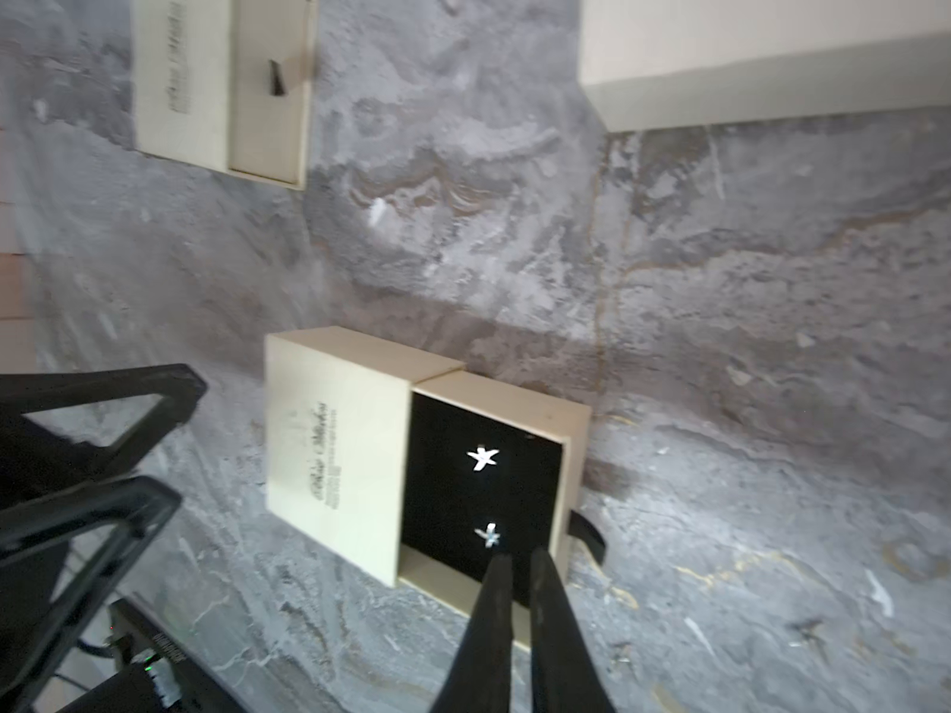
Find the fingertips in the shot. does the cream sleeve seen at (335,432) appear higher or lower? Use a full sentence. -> In the shot, the cream sleeve seen at (335,432) appears higher than the fingertips.
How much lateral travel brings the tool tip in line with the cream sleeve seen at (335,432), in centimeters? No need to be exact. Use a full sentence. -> The sideways correction needed to align the end effector with the cream sleeve seen at (335,432) is 8 centimetres left.
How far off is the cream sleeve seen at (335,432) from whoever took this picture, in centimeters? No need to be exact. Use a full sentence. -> The camera is separated from the cream sleeve seen at (335,432) by 16 centimetres.
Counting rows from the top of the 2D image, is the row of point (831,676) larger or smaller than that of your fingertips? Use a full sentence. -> The row number is larger for point (831,676).
